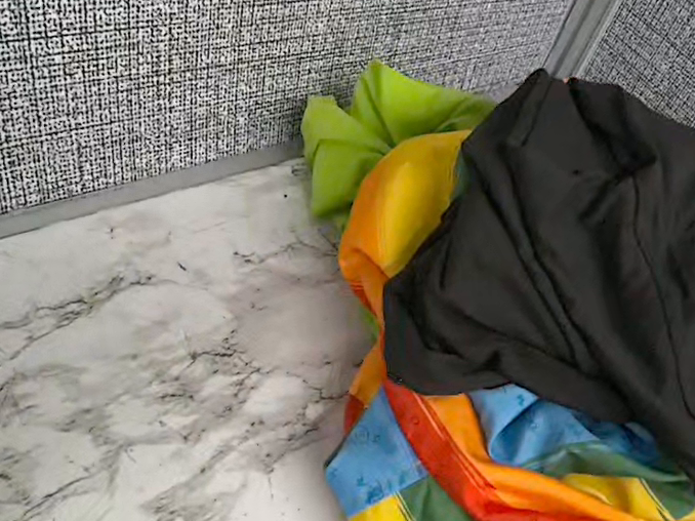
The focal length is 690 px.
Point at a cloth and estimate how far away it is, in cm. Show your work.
Pixel: (576, 289)
Edges: (563, 404), (669, 120)
Size in the image = sqrt((669 - 563)**2 + (404 - 120)**2) = 303 px
Physical size ~ 17.5 cm
Distance from the camera = focal length * physical size / size in the image = 690 * 17.5 / 303 = 39.9 cm
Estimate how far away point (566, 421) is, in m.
0.38
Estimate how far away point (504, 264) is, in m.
0.39
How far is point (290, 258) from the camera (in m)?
0.52
